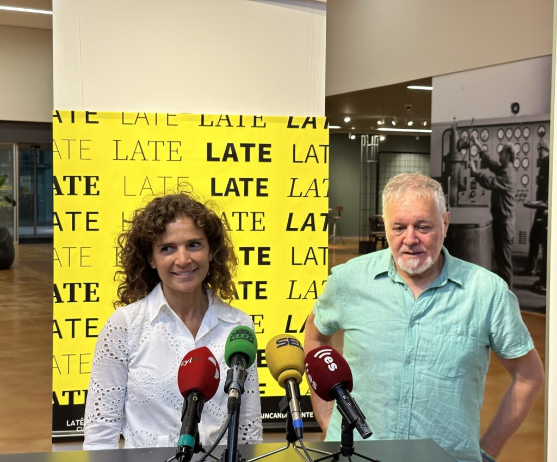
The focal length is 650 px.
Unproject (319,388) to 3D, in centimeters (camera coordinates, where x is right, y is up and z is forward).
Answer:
(8, -29, 119)

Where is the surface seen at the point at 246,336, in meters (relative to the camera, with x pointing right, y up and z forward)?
(-0.07, -0.21, 1.31)

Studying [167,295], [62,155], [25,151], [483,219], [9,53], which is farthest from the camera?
[25,151]

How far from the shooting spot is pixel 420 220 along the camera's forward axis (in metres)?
1.93

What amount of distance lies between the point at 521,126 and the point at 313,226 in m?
4.37

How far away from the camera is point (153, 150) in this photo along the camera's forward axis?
12.1ft

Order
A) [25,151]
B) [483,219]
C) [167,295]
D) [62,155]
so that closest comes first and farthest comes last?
[167,295] → [62,155] → [483,219] → [25,151]

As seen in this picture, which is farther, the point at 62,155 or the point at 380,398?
the point at 62,155

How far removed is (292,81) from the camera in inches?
154

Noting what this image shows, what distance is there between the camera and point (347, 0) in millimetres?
8469

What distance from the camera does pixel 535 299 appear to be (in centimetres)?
761

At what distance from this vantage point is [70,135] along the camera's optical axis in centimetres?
355

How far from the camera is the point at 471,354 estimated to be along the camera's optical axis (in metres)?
1.93

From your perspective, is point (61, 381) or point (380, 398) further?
point (61, 381)

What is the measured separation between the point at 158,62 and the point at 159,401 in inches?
96.4

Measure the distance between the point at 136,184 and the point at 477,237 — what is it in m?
5.18

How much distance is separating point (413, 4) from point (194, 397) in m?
7.27

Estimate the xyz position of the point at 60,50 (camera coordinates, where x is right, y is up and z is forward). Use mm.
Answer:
(-1188, 981, 3533)

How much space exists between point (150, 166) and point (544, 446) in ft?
8.18

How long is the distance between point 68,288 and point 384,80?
5646 millimetres

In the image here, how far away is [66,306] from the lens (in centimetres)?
360

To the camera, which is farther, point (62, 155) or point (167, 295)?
point (62, 155)

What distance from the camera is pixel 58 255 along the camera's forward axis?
358 centimetres
